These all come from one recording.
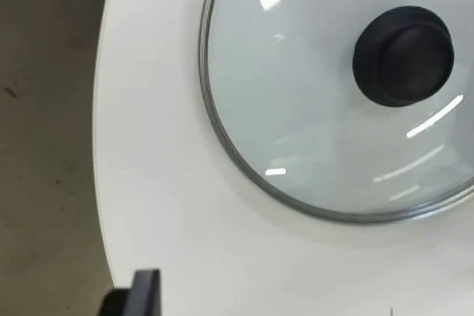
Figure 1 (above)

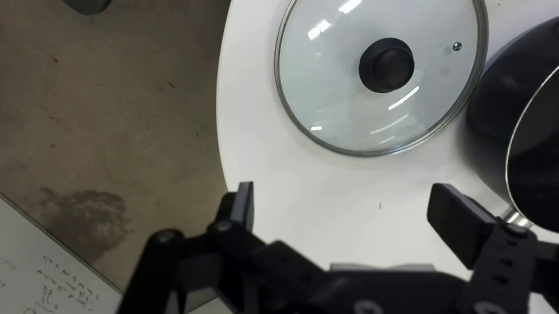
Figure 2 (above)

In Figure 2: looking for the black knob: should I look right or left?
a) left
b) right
b)
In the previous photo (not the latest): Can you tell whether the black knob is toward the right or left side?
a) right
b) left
a)
